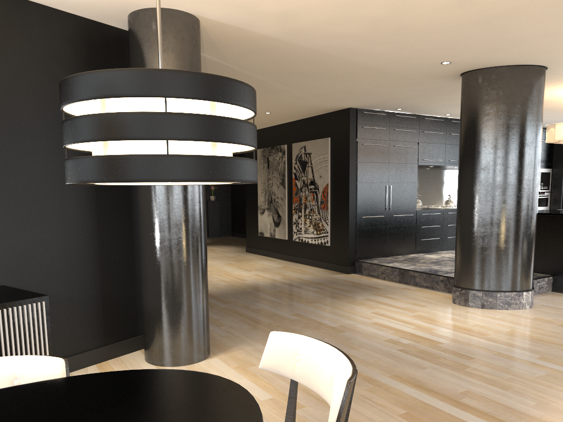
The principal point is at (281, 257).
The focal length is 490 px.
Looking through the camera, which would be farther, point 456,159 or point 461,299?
point 456,159

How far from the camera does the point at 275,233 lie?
10.1 m

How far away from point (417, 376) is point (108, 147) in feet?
10.0

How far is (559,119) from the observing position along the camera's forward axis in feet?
31.1

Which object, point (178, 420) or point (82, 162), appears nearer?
point (82, 162)

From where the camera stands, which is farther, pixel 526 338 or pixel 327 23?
pixel 526 338

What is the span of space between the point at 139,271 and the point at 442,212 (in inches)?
261

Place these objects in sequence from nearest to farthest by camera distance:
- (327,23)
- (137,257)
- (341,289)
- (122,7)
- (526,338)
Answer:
(122,7) < (327,23) < (137,257) < (526,338) < (341,289)

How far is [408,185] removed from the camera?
28.5 ft

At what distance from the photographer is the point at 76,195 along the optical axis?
3.77 meters

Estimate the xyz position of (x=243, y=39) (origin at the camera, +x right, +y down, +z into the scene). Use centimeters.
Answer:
(-34, -194, 432)

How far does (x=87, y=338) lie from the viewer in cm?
394

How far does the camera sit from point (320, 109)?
804 centimetres

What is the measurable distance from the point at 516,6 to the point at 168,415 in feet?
12.5

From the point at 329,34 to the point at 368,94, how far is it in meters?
2.74

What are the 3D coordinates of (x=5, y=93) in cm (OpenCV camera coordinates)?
(-188, -112, 330)

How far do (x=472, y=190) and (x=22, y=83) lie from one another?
464 centimetres

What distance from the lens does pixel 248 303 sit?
20.2ft

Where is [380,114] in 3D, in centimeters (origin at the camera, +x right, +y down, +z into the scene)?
(166, -241, 814)

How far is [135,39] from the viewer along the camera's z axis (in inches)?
143

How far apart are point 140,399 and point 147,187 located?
255 centimetres

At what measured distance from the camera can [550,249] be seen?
6613 millimetres

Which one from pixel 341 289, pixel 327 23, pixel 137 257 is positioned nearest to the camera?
pixel 327 23
